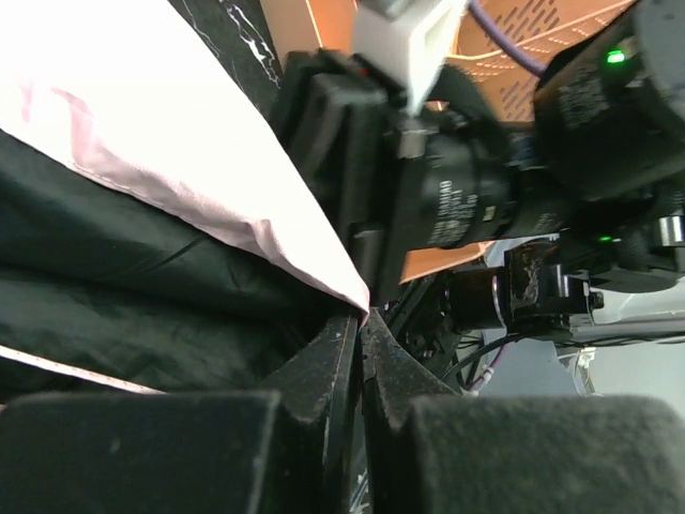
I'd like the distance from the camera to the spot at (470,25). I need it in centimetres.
It's about 54.5 centimetres away.
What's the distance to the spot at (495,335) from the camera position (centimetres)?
About 54.0 centimetres from the camera.
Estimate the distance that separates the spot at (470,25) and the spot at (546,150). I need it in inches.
Somewhere around 17.4 inches.
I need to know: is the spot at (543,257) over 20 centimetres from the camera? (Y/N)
Y.
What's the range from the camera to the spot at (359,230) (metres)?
Close to 0.171 metres.
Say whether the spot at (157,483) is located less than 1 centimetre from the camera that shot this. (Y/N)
N.
